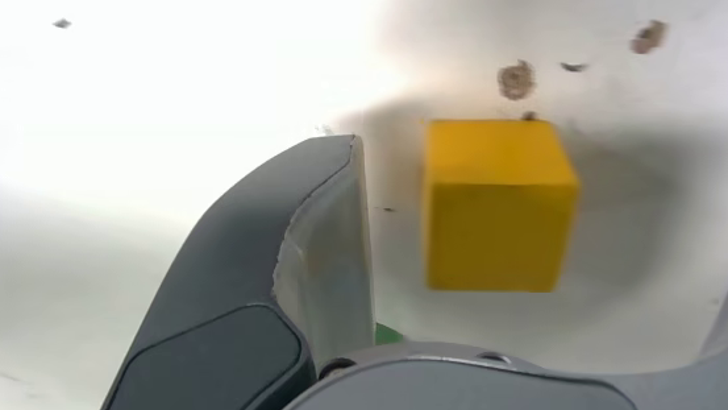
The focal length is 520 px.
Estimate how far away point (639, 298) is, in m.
0.21
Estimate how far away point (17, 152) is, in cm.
19.2
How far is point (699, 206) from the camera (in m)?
0.18
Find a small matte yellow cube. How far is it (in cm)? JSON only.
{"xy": [499, 216], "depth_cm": 14.1}
